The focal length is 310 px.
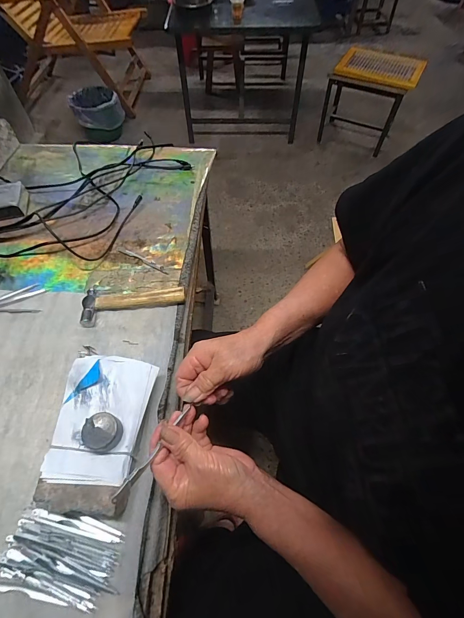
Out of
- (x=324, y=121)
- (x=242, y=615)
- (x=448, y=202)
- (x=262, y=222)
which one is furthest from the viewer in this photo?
(x=324, y=121)

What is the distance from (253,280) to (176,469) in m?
0.903

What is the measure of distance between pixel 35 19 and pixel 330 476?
77.41 inches

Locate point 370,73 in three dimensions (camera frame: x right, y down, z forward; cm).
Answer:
(53.0, -90.0, 119.8)

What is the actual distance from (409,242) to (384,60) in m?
1.433

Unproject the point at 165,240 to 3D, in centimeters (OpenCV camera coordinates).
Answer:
(-11.8, -12.3, 55.9)

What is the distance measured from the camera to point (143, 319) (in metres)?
0.478

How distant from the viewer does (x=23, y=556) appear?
1.035 feet

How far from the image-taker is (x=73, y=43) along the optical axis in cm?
139.7

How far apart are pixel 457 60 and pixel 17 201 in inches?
83.17

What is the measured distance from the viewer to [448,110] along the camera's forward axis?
1.463 metres

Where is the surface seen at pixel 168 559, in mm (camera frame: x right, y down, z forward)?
(-71, 281, 350)

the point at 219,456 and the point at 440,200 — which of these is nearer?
the point at 440,200

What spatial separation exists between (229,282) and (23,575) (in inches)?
36.68

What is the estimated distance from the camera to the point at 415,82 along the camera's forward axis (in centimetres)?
113.5

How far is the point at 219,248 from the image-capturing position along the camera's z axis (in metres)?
1.222

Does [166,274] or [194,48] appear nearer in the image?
[166,274]

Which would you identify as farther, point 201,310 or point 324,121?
point 324,121

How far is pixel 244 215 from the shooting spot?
4.276 ft

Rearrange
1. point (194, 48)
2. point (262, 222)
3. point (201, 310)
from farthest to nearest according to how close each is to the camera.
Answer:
point (194, 48)
point (262, 222)
point (201, 310)

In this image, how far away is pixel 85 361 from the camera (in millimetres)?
392

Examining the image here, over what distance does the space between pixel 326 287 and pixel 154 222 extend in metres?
0.351

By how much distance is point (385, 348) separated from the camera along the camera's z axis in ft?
0.798
